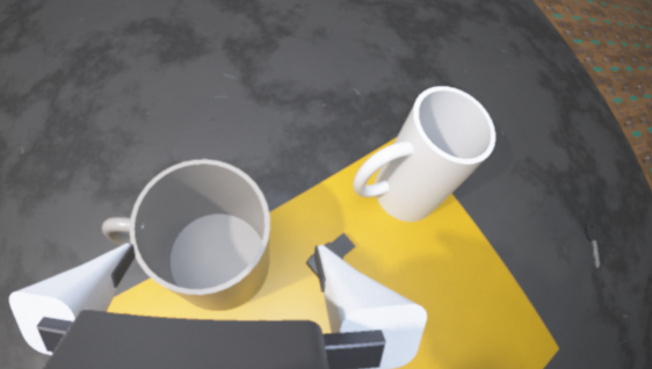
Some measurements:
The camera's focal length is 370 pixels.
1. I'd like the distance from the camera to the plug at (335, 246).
The plug at (335, 246) sits about 312 mm away.
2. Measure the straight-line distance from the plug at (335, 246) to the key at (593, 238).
Best guess: 312 mm.
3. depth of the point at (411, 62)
Its depth is about 432 mm.
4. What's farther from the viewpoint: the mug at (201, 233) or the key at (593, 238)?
The key is deeper.
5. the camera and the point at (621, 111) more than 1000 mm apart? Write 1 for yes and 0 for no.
1
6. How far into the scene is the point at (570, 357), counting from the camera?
I'd say 301 mm.
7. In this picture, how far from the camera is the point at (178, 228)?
Maybe 291 mm.
